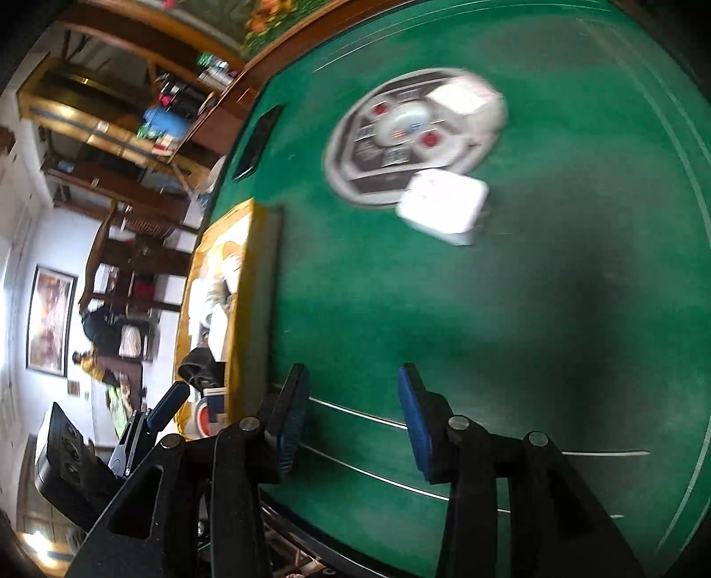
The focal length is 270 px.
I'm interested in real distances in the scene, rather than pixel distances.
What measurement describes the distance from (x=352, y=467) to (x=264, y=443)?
139mm

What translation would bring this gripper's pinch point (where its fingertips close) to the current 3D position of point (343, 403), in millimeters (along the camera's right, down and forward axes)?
(-9, 43, 68)

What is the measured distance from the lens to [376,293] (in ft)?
0.663

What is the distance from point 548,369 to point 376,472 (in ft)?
0.442

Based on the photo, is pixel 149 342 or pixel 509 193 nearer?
pixel 509 193

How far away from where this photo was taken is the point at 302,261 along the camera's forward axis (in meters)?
0.259

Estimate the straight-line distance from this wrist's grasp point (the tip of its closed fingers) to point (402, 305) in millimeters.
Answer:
74

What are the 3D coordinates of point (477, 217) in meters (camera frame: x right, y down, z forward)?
(0.074, -0.049, 0.148)

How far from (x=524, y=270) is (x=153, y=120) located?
2.042 m

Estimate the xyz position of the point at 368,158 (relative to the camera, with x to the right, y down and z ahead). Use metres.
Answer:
(0.013, -0.135, 0.238)

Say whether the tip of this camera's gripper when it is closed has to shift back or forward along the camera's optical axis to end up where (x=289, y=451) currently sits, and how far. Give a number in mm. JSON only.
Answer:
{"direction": "back", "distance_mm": 53}

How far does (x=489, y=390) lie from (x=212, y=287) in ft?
1.044

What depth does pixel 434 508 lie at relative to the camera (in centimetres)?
13.7

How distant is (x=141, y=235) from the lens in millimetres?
3344

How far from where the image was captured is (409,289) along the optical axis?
0.614ft

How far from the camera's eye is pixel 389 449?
0.167 metres

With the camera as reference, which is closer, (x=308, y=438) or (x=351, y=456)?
(x=351, y=456)

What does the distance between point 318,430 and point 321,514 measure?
0.274 feet

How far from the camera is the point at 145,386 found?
9.984 feet

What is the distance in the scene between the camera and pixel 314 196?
272 millimetres

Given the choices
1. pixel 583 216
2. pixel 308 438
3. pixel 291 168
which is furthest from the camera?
pixel 291 168

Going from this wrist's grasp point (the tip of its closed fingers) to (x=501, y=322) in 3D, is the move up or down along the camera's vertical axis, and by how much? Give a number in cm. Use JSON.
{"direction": "up", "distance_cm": 2.3}

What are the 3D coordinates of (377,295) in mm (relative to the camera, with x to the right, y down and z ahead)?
(17, -2, 201)

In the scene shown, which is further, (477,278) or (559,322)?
(477,278)

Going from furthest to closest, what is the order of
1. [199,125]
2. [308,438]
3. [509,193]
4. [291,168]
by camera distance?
[199,125]
[291,168]
[308,438]
[509,193]

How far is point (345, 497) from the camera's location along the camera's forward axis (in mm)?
175

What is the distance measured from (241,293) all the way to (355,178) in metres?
0.152
